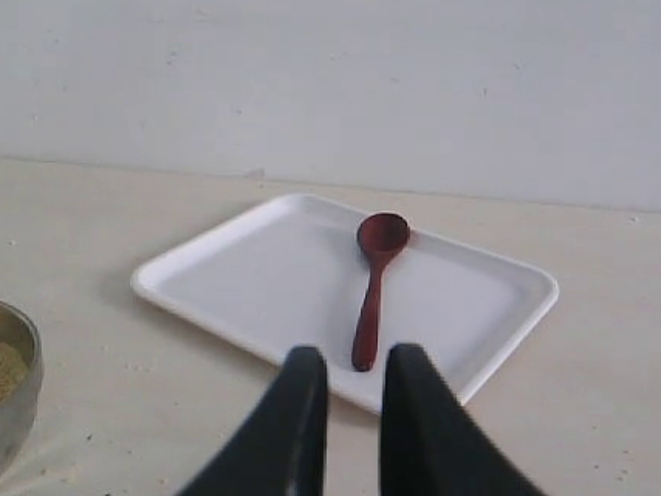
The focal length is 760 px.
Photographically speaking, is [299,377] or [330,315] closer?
[299,377]

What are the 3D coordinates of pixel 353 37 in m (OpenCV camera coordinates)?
(0.020, -0.178, 0.638)

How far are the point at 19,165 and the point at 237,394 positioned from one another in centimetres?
42.5

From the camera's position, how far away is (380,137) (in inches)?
26.78

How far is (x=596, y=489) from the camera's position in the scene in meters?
0.392

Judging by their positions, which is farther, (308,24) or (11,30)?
(11,30)

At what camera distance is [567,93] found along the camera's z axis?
0.623 m

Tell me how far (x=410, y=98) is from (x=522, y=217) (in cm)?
14.2

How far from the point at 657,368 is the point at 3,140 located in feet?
2.069

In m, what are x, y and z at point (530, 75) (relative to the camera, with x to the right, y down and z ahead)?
(0.166, -0.143, 0.621)

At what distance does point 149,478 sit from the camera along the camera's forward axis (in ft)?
1.324

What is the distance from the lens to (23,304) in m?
0.545

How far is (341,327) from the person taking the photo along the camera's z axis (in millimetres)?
511

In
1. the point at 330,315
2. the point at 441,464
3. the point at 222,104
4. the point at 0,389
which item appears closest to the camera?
the point at 441,464

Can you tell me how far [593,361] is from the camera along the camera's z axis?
0.481 metres

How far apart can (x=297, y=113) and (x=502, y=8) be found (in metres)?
0.202

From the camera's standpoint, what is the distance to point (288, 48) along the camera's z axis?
65.6 centimetres

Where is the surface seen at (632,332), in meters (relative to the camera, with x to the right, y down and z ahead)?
(0.201, 0.056, 0.508)

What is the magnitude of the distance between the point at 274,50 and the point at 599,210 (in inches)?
12.56

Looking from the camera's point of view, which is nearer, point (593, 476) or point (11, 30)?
point (593, 476)

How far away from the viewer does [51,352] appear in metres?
0.497

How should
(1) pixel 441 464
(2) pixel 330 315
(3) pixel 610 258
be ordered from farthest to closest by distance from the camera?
(3) pixel 610 258 → (2) pixel 330 315 → (1) pixel 441 464

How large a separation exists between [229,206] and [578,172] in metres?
0.308
